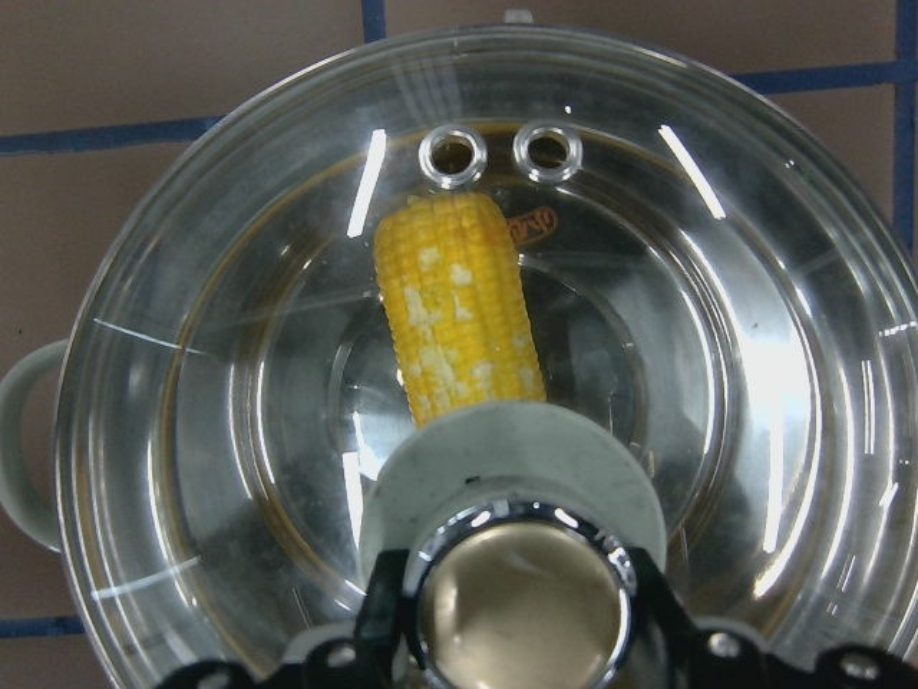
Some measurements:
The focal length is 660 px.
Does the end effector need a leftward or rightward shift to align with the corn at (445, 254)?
left
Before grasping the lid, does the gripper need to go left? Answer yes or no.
no
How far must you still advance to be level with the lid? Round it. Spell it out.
eight centimetres
